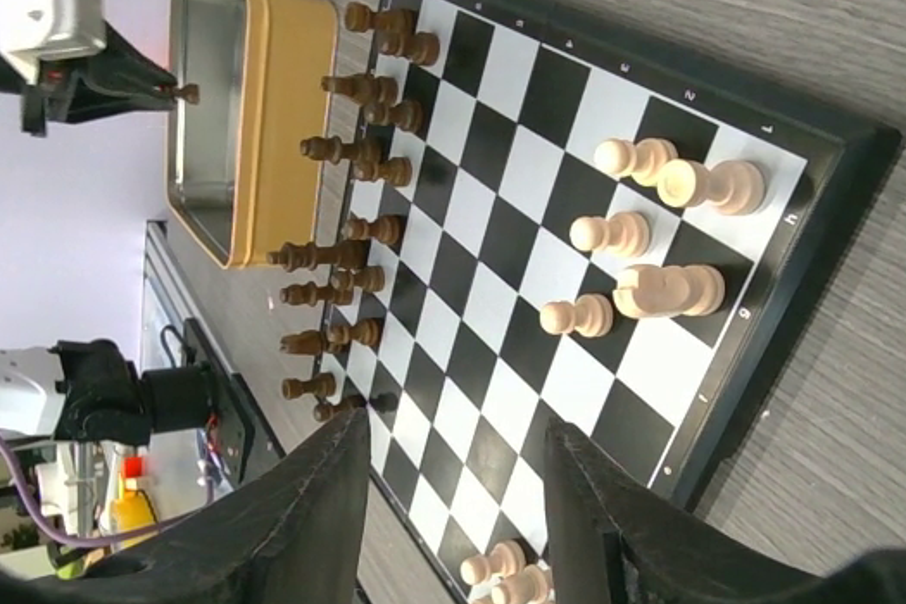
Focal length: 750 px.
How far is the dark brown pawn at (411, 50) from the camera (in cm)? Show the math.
Real size ~ 2.9 cm
Opposite edges: (378, 50), (439, 50)
Size in the image = 439 - 378 = 61 px
Depth = focal length * real size / size in the image = 750 * 2.9 / 61 = 35.7 cm
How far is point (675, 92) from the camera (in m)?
0.245
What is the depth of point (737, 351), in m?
0.236
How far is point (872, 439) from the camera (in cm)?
21.9
